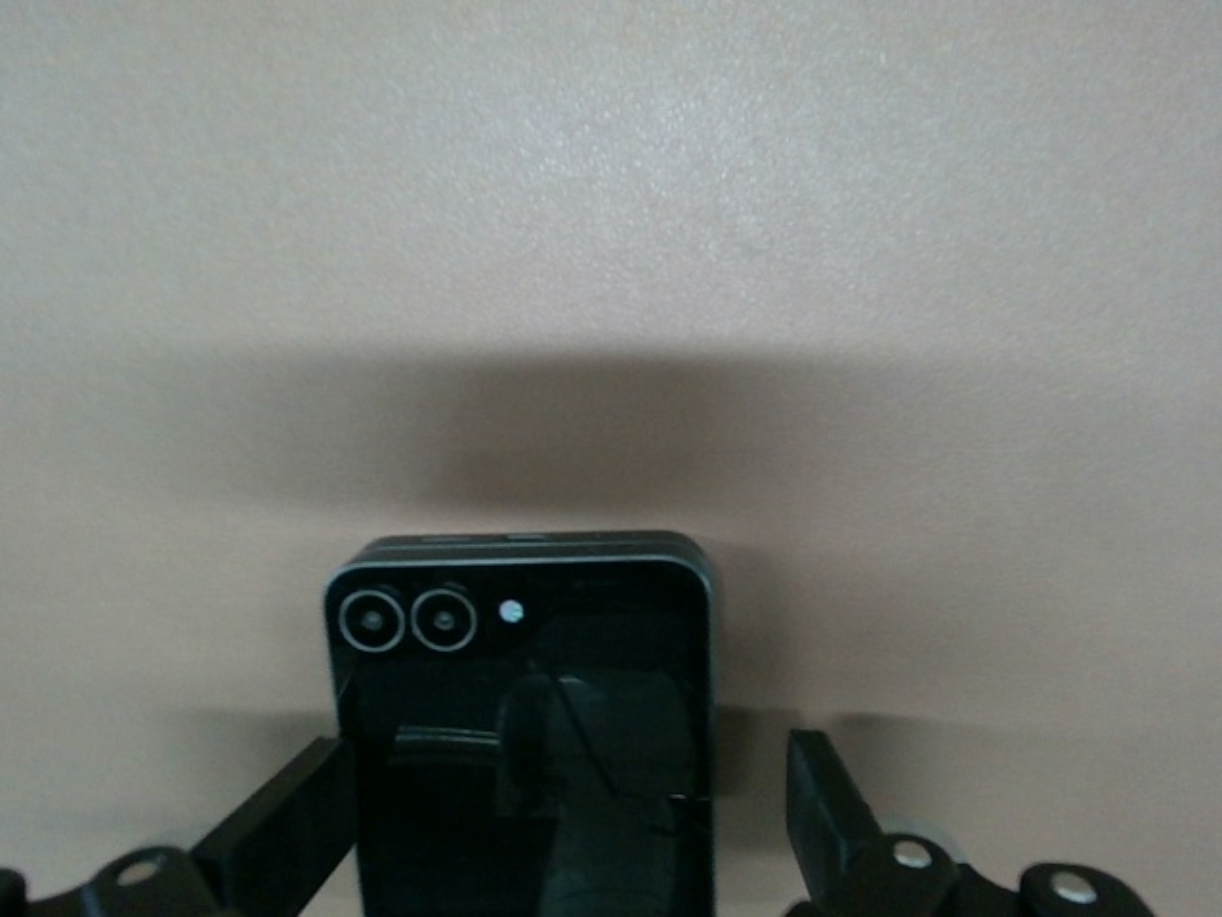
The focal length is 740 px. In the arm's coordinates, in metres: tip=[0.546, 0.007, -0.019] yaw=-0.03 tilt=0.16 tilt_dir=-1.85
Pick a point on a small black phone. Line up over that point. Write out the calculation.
Small black phone: pixel (526, 736)
Where the gripper would land: (570, 746)
Gap right in the picture ≈ -0.006 m
Gap up in the picture ≈ 0.018 m
Picture right, in the arm's axes = (cos(yaw), sin(yaw)) = (cos(-0.03), sin(-0.03)) = (1.000, -0.030)
Picture up, in the arm's axes = (-sin(yaw), cos(yaw)) = (0.030, 1.000)
Move = gap right * picture right + gap up * picture up = -0.006 * (1.000, -0.030) + 0.018 * (0.030, 1.000) = (-0.005, 0.018) m
Target = tip + move = (0.546, 0.007) + (-0.005, 0.018) = (0.541, 0.025) m
Length of the move = sqrt((-0.005)^2 + 0.018^2) = 0.019 m
Lined up to begin with (within 0.02 m)? 0.019 < 0.02, so yes
